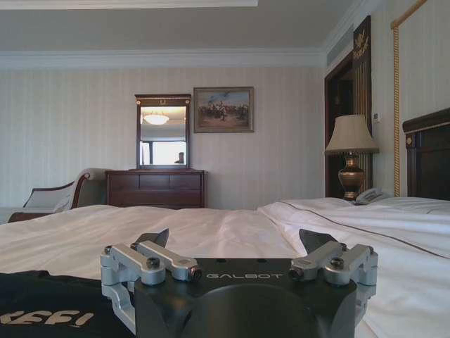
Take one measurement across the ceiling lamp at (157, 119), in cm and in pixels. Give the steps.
Actual size: about 31.2 cm
Edges: (144, 119), (168, 119)
Apparent size = 168 - 144 = 24 px
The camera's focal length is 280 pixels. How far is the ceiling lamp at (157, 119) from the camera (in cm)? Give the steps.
Distance = focal length * actual size / apparent size = 280 * 31.2 / 24 = 364.0 cm
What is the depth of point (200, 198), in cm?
311.4
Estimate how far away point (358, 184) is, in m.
2.25
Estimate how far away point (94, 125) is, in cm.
360.2
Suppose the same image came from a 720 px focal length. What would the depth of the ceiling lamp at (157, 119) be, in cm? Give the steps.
Distance = focal length * actual size / apparent size = 720 * 31.2 / 24 = 936.0 cm
